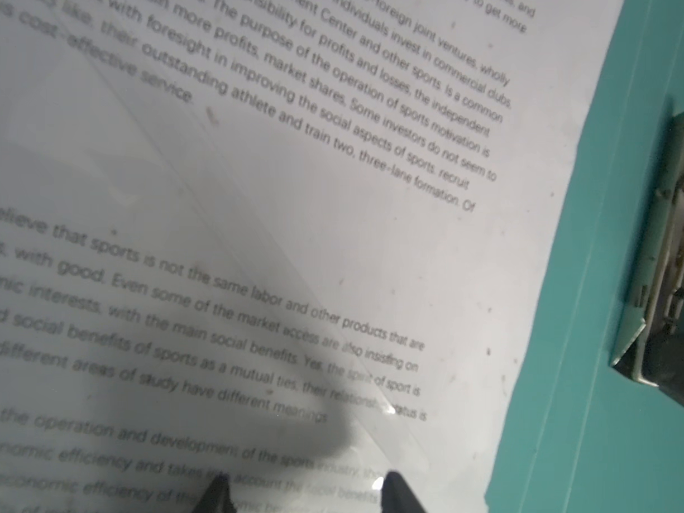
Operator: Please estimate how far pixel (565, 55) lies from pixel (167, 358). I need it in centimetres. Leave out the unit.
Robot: 15.3
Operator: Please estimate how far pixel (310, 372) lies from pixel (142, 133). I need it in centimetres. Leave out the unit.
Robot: 6.9
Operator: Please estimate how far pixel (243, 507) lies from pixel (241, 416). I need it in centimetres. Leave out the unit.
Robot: 2.3
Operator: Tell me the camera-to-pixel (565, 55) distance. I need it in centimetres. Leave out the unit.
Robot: 13.8
